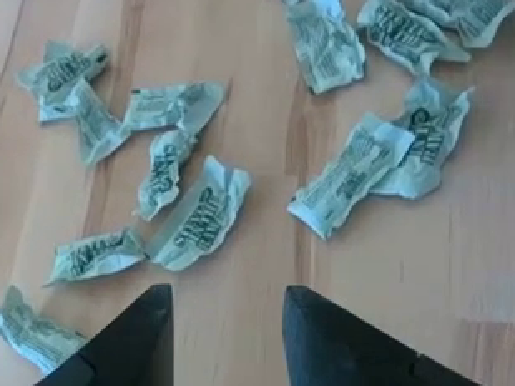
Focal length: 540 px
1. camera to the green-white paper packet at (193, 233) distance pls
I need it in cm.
From the lens, the green-white paper packet at (193, 233) is about 25.3 cm away.
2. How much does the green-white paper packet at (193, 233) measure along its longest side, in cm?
Lengthwise, the green-white paper packet at (193, 233) comes in at around 5.8 cm.
